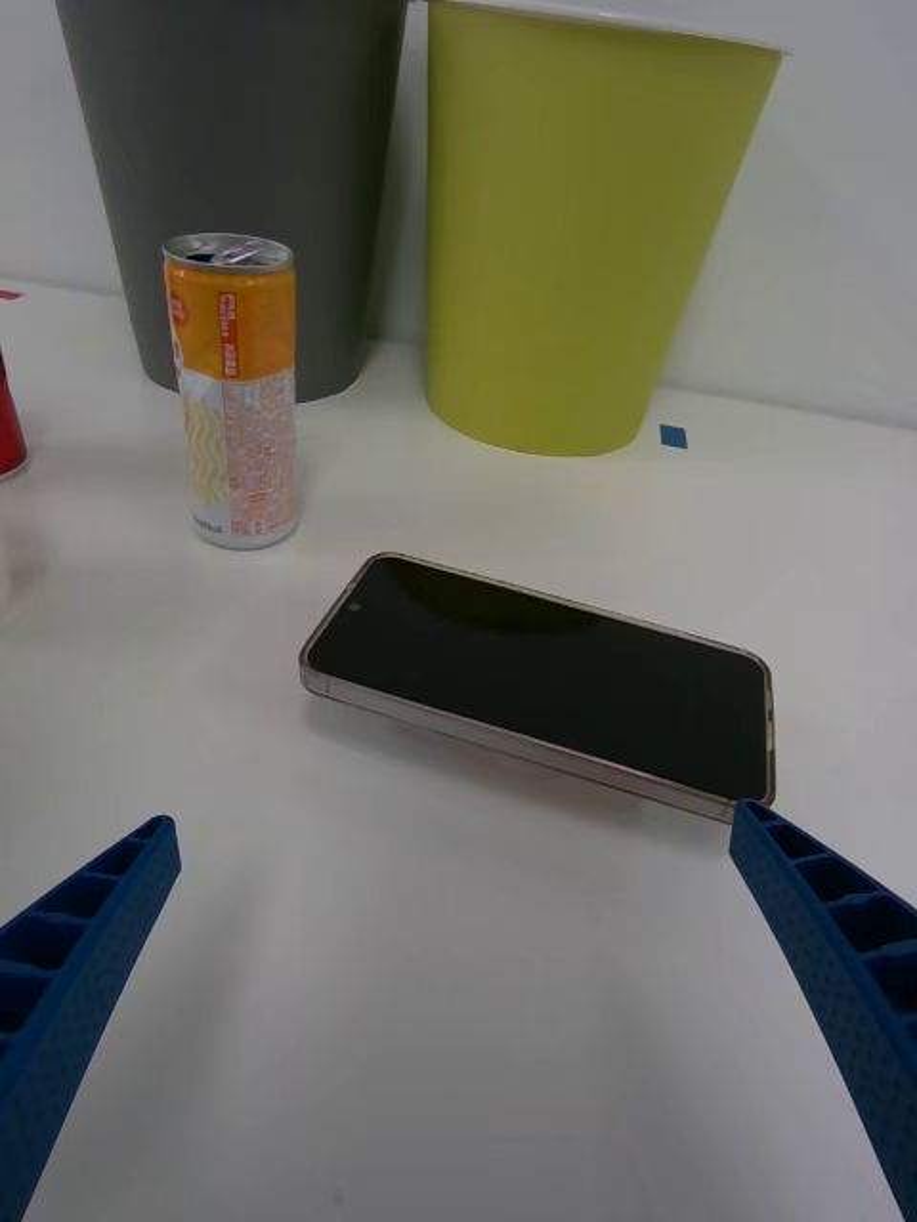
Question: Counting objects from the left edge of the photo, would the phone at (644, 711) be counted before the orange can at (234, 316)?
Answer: no

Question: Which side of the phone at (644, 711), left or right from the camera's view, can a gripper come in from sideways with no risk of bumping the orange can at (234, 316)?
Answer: right

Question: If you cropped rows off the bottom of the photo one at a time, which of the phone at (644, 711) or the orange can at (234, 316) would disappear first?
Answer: the phone

